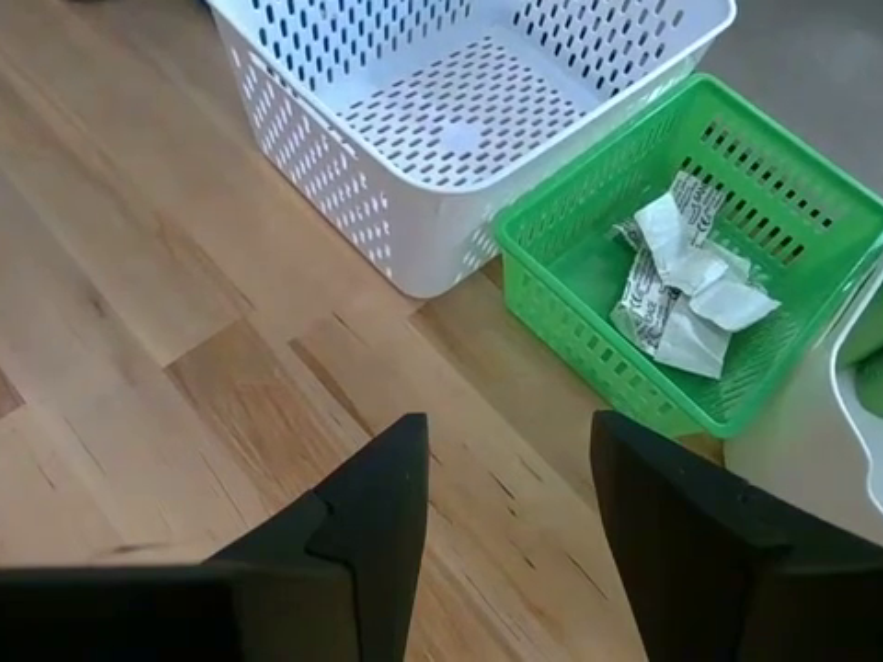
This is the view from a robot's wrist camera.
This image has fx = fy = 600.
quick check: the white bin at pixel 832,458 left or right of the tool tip Right
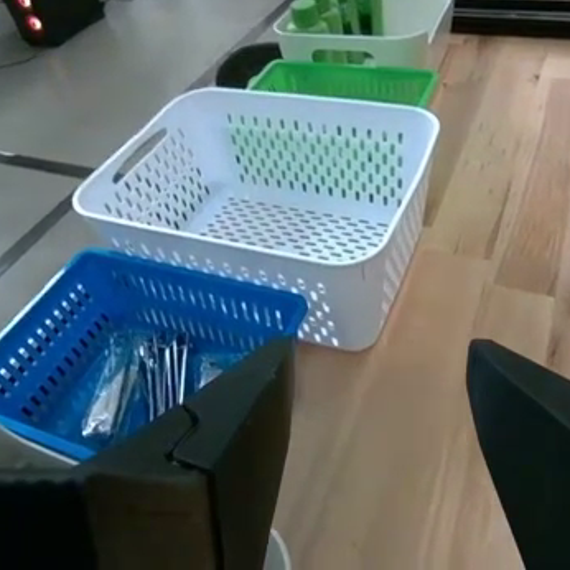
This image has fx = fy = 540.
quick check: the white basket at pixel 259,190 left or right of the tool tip Left
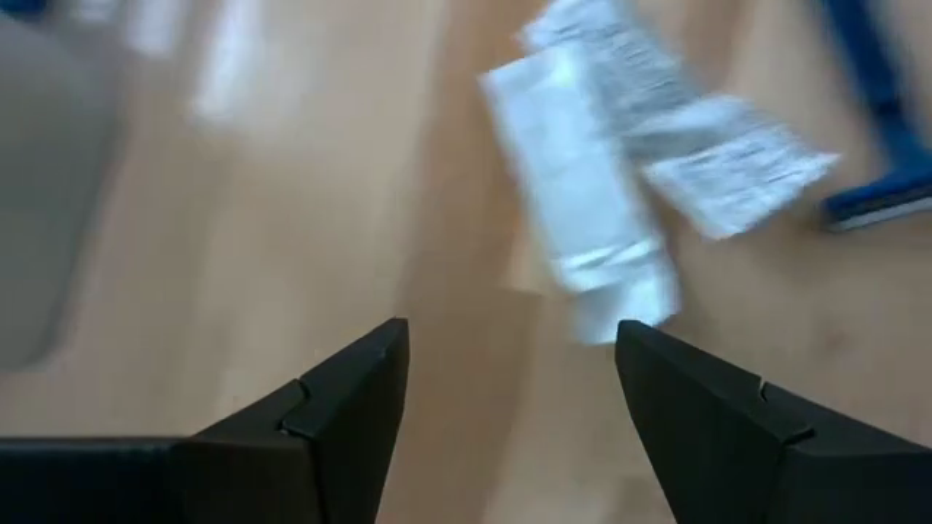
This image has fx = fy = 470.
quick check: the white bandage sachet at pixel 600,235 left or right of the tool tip Right
